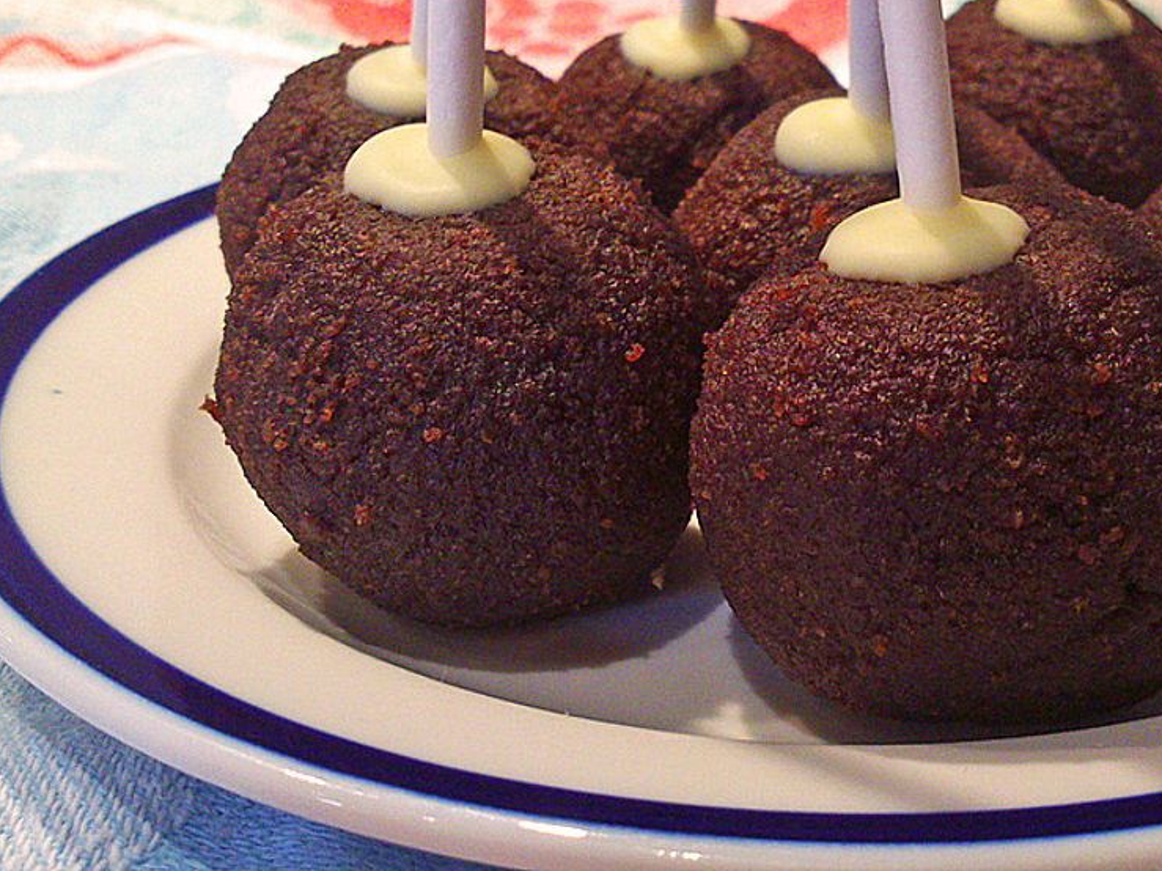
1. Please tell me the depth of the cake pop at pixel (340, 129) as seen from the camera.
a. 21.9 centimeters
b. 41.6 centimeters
a
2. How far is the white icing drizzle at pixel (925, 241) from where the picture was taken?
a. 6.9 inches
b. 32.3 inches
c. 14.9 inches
a
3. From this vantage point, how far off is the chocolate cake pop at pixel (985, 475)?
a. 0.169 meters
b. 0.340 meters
a
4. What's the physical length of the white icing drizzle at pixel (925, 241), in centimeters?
1.5 centimeters.
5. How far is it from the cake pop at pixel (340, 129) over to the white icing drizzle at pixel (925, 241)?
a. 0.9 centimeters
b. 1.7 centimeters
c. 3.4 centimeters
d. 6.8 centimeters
d
